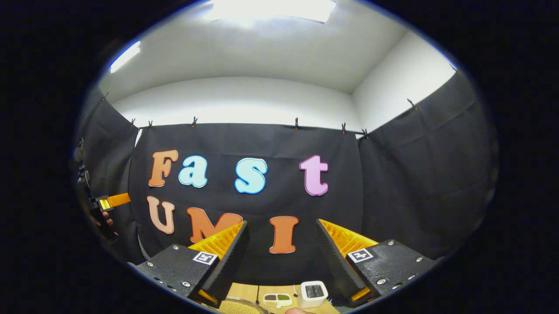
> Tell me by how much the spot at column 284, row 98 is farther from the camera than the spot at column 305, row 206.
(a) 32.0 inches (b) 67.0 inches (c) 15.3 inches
(a) 32.0 inches
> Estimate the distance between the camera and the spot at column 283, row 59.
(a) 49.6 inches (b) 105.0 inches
(a) 49.6 inches
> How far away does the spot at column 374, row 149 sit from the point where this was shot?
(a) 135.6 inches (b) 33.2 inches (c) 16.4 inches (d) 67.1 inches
(b) 33.2 inches
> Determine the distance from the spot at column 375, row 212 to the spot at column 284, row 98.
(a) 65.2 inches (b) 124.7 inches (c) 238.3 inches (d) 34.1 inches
(a) 65.2 inches
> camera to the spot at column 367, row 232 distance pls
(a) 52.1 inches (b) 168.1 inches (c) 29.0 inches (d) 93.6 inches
(c) 29.0 inches
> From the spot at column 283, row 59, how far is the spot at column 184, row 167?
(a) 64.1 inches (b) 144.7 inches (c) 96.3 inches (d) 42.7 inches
(a) 64.1 inches
